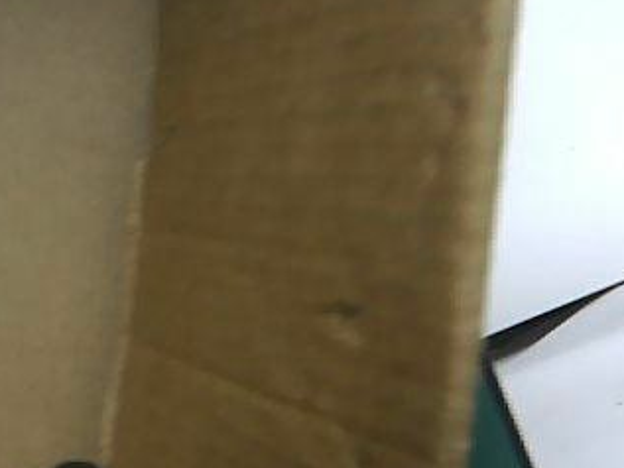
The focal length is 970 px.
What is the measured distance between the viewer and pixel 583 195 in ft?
1.33

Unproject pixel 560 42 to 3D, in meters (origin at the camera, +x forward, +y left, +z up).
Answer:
(0.408, -0.104, 0.080)

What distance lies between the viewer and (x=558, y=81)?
407mm

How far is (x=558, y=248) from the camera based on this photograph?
1.325ft

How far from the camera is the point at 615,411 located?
1.172 feet

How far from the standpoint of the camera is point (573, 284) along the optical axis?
0.40 m

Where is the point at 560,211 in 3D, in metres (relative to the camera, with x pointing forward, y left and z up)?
(0.404, -0.104, 0.009)

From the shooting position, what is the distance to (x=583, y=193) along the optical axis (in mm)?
405

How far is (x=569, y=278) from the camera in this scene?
403 millimetres

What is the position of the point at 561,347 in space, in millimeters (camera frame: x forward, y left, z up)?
(372, -97, -44)

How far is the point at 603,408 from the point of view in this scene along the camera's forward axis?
1.174 ft

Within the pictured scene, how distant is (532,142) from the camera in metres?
0.41
